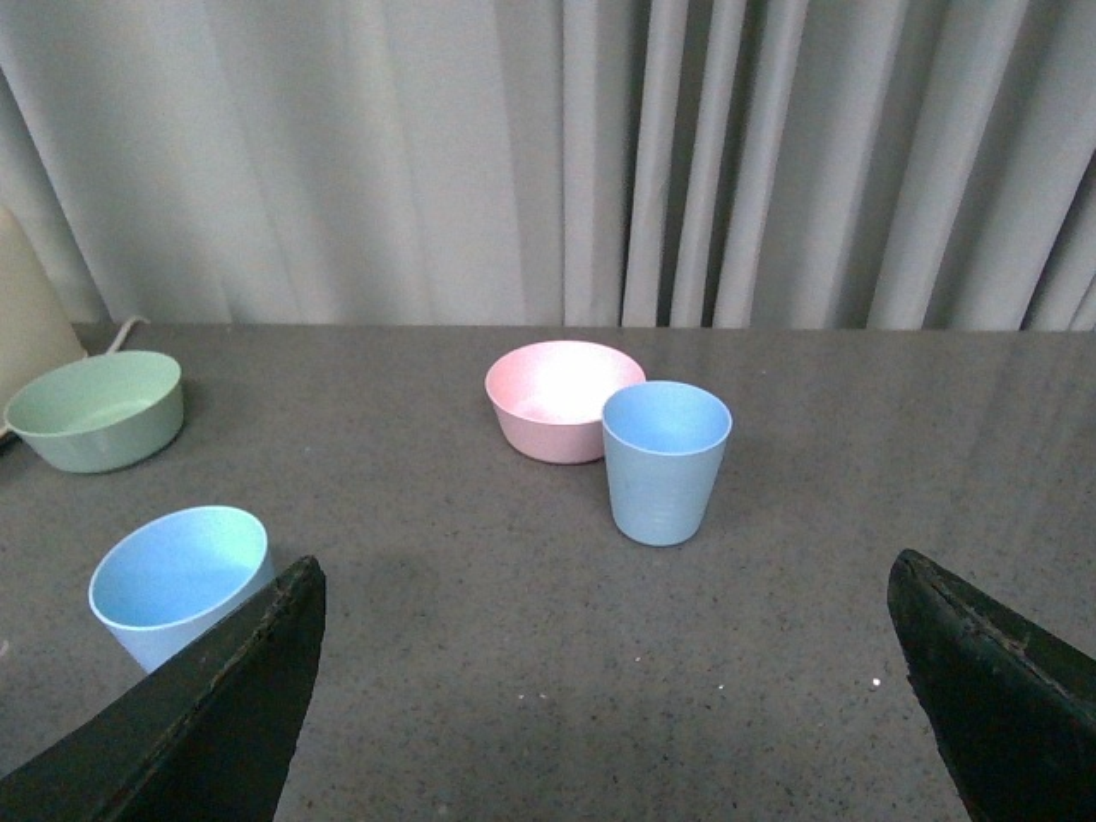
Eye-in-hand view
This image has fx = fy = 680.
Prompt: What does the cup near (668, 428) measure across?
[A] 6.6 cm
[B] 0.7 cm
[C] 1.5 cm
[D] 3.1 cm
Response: A

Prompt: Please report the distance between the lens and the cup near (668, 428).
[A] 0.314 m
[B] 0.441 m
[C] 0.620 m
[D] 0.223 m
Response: B

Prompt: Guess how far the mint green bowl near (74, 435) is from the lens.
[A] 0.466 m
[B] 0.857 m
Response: A

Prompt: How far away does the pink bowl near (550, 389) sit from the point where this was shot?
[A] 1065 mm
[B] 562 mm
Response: B

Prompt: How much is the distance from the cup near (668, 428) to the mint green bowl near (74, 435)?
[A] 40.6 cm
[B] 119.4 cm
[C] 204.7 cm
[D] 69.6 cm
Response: A

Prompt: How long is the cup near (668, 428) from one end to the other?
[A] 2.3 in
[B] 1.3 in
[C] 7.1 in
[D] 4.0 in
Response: D

